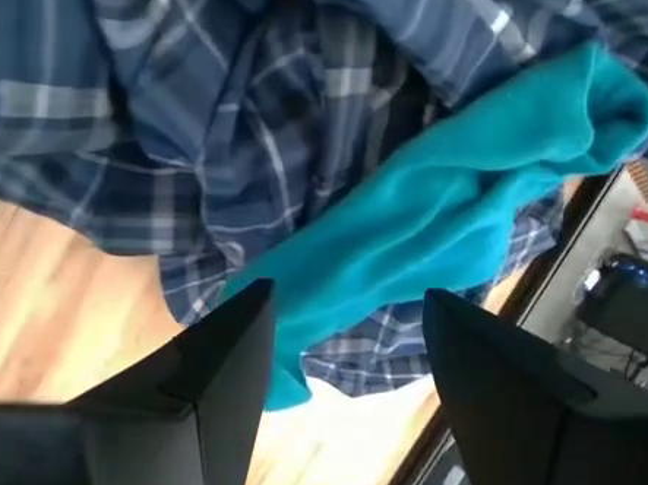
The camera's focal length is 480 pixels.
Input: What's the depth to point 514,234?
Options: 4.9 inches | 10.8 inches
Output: 10.8 inches
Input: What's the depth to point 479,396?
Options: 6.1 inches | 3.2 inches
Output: 3.2 inches
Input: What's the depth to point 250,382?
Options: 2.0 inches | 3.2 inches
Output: 3.2 inches
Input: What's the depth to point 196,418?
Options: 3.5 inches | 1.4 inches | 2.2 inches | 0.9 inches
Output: 2.2 inches
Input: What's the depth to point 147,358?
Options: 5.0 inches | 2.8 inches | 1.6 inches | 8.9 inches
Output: 2.8 inches
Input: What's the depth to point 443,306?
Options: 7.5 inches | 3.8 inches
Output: 3.8 inches
